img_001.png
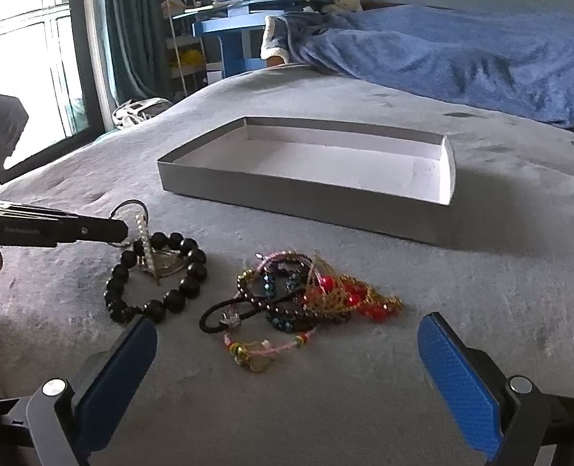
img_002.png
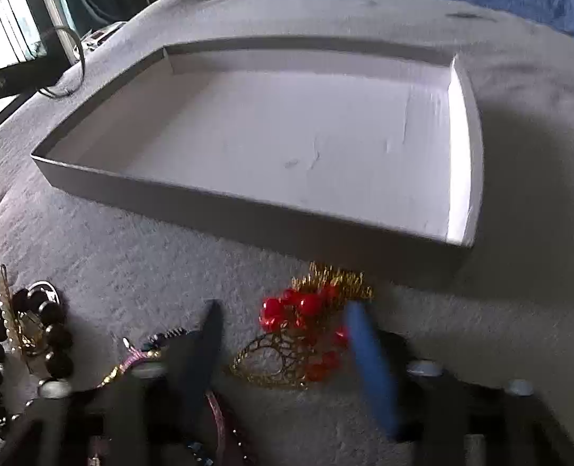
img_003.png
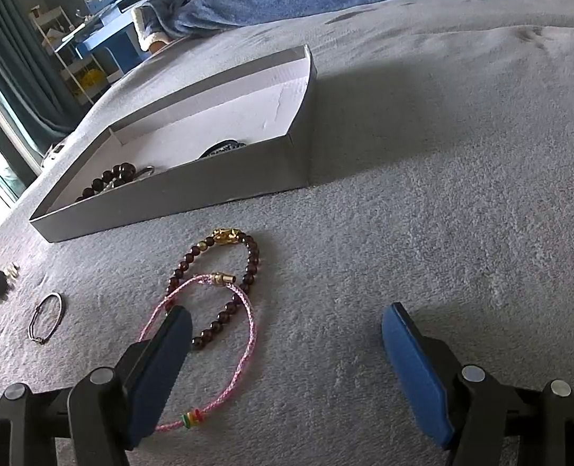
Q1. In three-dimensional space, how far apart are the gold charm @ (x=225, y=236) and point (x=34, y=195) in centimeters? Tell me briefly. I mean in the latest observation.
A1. About 46.5 cm apart.

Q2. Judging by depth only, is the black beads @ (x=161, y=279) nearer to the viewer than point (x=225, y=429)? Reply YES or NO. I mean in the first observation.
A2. NO

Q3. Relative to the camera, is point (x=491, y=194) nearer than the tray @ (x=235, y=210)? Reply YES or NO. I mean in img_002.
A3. NO

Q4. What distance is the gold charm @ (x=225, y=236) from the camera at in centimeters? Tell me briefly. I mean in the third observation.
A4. About 18.2 cm.

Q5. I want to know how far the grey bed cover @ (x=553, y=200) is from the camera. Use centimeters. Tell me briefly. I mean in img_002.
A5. Estimated at 15.4 cm.

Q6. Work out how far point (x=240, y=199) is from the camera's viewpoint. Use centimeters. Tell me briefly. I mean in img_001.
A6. Roughly 30.2 cm.

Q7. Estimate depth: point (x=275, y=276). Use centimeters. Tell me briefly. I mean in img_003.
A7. Estimated at 15.4 cm.

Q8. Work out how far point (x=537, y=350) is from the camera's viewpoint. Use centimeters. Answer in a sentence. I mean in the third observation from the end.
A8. Its depth is about 14.6 cm.

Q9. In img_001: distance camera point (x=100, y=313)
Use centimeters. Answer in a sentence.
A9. It's roughly 19.4 cm from the lens.

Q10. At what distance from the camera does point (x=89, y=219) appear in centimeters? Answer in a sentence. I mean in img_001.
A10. That's 21.8 cm.

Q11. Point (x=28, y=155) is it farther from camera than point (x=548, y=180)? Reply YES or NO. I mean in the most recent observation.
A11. YES

